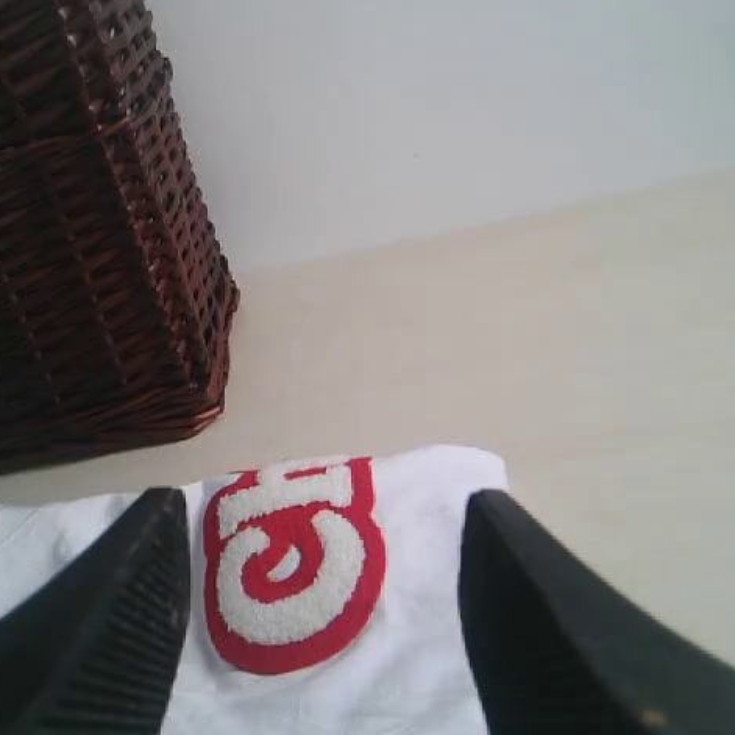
Prompt: Along the gripper's forward direction, how far do the fingertips have left to the lettering at x=292, y=565? Measure in meters.
Response: 0.175

Prompt: What's the distance from my viewpoint to the T-shirt at x=428, y=612? Measure in meters.
Response: 0.309

Prompt: sideways offset the lettering at x=292, y=565 vs gripper
Measure in meters. Use signs: + is left.
Response: 0.011

Prompt: Is the target, the T-shirt at x=428, y=612, left or right of where the fingers are?
Response: right

Prompt: Up or down in the image to point at the lettering at x=292, y=565?
Response: down

